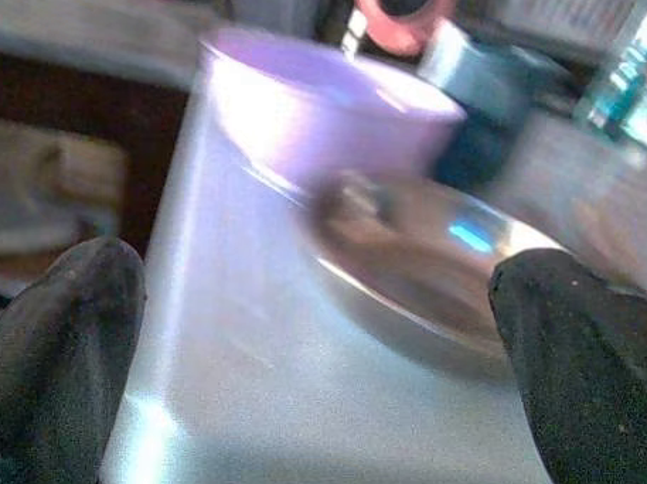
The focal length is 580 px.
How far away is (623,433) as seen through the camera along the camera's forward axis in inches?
2.75

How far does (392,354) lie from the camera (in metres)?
0.22

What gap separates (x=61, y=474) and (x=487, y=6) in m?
0.85

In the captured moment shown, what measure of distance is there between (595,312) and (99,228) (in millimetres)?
968

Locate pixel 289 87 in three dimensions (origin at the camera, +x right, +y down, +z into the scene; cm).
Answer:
(-1.7, -7.6, 27.8)

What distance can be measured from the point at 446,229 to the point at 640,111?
582 millimetres

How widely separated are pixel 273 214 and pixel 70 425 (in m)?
0.23

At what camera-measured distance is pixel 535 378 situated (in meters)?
0.09

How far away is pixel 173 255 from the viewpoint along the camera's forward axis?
0.24 metres

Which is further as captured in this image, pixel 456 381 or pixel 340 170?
pixel 340 170

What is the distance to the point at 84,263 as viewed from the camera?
0.08 metres

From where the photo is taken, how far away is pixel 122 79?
1.619ft

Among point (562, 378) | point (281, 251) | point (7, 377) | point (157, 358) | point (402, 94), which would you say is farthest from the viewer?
point (402, 94)

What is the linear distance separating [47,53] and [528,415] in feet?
1.65

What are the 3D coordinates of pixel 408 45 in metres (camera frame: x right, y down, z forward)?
(0.115, -0.269, 0.792)

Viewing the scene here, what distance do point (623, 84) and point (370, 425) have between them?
70.8 cm

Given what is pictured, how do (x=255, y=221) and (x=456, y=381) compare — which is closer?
(x=456, y=381)

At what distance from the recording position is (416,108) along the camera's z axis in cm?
36.6

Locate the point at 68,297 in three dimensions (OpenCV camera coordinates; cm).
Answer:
(-3.4, 0.7, 7.3)

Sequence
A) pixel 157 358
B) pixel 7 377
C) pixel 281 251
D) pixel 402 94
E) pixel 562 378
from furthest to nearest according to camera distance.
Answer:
pixel 402 94
pixel 281 251
pixel 157 358
pixel 562 378
pixel 7 377

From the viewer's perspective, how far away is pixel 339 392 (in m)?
0.19

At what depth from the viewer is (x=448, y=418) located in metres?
0.20

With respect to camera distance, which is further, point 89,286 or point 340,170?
point 340,170
